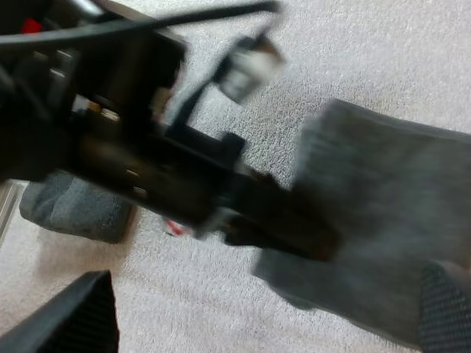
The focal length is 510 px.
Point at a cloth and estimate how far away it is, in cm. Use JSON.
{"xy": [399, 186], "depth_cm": 41.5}
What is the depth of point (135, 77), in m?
0.275
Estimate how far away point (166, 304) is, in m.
0.489
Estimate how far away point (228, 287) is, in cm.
46.1
